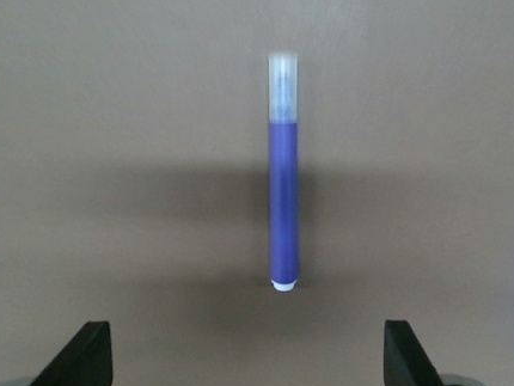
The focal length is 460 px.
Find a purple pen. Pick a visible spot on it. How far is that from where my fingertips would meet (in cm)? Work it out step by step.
Where the fingertips would meet: pixel (248, 332), depth ≈ 16.4 cm
Purple pen: pixel (282, 62), depth ≈ 25.2 cm
Forward = object depth - fingertip depth = 25.2 - 16.4 = 8.8 cm
Right of the fingertips ≈ 1.3 cm
Down from the fingertips ≈ -11.4 cm
Straight-line distance = √(forward² + right² + down²) = √(8.8² + 1.3² + (-11.4)²) = 14.5 cm
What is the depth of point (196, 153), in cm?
26.3
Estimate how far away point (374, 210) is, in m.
0.27
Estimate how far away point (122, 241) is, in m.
0.27
